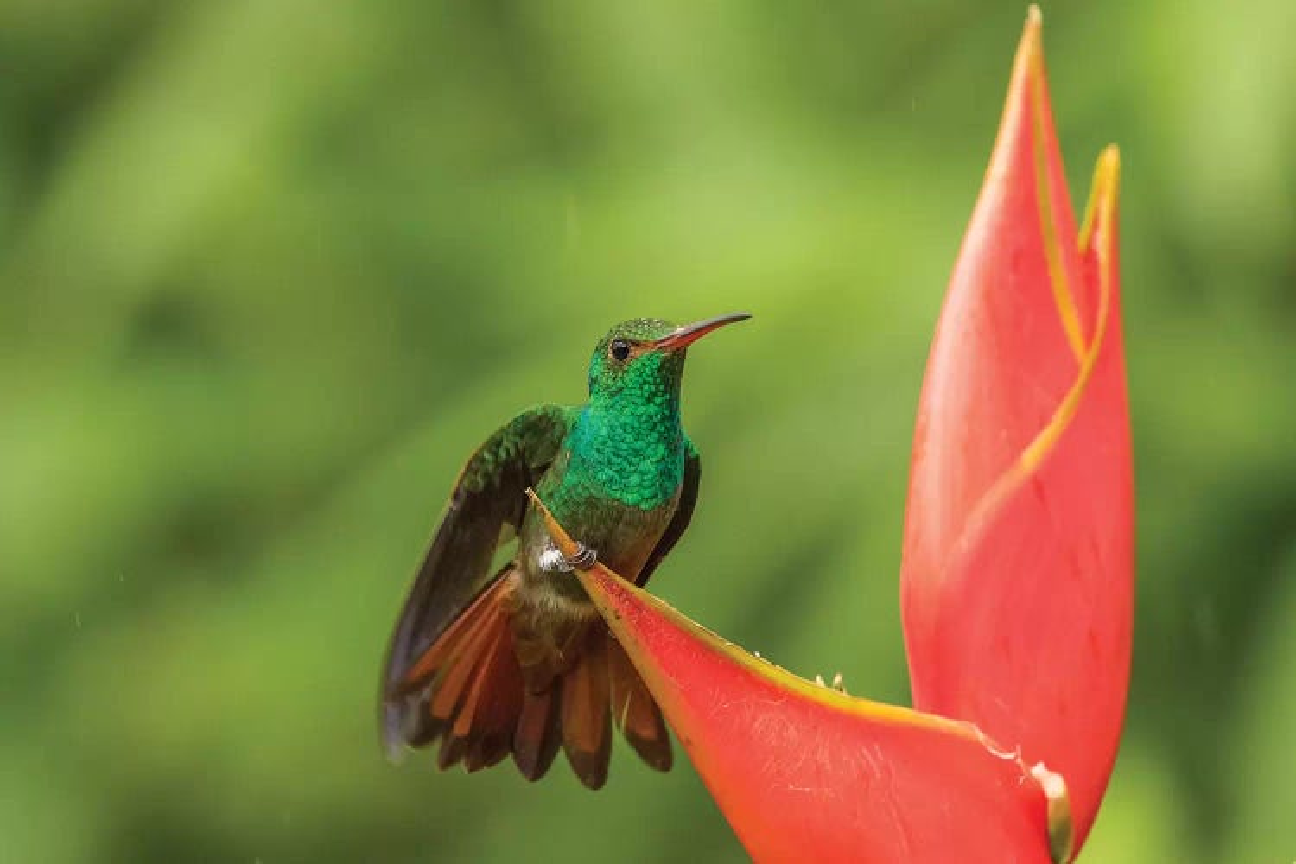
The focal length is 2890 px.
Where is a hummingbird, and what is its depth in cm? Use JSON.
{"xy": [536, 600], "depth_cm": 50.6}
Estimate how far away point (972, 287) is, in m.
0.424
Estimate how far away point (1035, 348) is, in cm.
42.4
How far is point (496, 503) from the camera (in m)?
0.500
